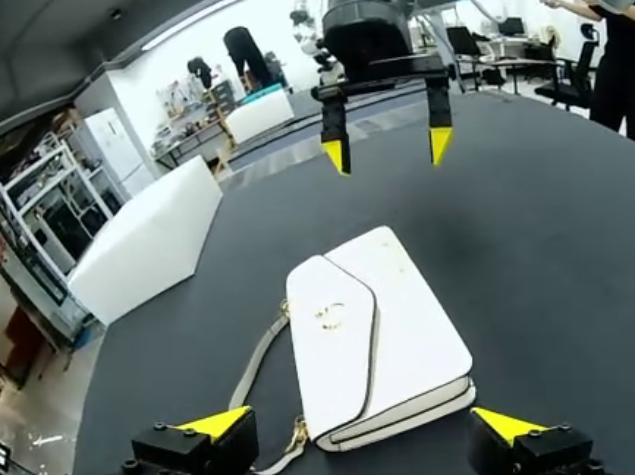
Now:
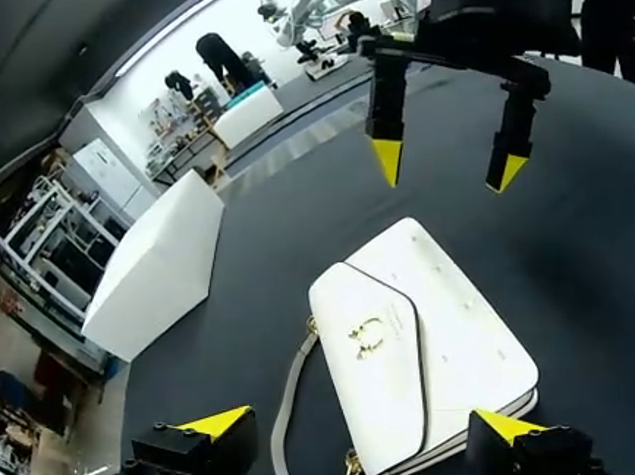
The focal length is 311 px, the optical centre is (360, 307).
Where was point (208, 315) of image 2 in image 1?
[192, 292]
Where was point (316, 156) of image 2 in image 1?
[316, 163]
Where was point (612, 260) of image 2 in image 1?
[566, 286]
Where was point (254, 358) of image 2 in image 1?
[227, 333]
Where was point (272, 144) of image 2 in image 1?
[277, 146]
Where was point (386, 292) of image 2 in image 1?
[353, 283]
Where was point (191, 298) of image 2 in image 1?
[177, 273]
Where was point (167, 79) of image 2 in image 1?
[190, 64]
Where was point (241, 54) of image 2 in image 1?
[264, 54]
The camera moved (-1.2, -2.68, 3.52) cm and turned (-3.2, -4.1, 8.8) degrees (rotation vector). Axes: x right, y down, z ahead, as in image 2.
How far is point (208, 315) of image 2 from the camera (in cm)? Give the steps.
In image 1: (192, 292)
Lens distortion: too large to triangulate
Depth ≈ 48.5 cm
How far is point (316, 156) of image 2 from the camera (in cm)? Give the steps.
In image 1: (316, 163)
Lens distortion: too large to triangulate
Depth ≈ 66.7 cm
